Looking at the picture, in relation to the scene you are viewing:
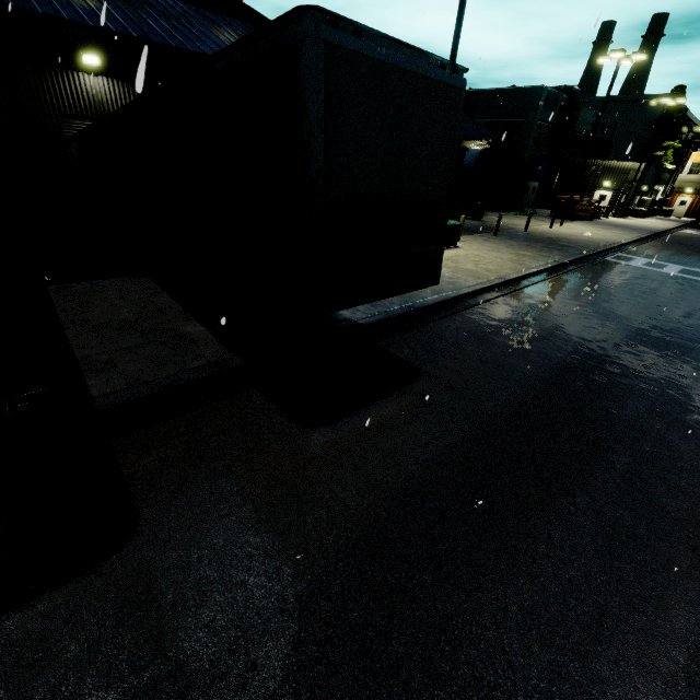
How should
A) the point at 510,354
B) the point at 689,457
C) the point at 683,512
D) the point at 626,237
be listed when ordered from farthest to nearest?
1. the point at 626,237
2. the point at 510,354
3. the point at 689,457
4. the point at 683,512

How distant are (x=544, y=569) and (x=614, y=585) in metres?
0.66

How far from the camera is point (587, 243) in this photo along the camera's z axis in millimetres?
20078

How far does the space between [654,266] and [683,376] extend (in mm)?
13522

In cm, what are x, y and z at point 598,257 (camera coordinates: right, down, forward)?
(1259, -467, 1770)

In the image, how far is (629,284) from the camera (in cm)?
1377

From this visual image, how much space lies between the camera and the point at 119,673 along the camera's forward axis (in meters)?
2.62

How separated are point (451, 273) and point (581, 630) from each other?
34.0 feet

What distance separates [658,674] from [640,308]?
37.7ft

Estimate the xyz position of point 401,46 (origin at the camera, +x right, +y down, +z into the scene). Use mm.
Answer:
(569, -3325, 3834)

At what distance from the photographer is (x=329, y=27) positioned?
3.19 metres

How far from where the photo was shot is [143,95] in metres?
6.38

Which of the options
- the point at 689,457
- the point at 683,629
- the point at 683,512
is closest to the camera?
the point at 683,629

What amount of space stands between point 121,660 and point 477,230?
23.6 m

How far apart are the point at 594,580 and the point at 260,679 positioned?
325 cm

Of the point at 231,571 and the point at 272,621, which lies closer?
the point at 272,621

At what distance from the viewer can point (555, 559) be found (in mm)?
3674

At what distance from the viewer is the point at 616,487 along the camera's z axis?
4609mm

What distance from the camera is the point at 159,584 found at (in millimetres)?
3156

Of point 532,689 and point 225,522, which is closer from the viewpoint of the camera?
point 532,689

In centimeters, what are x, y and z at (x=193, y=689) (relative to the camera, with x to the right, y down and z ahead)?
(-115, 249, 257)

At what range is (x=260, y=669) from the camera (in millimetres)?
2699
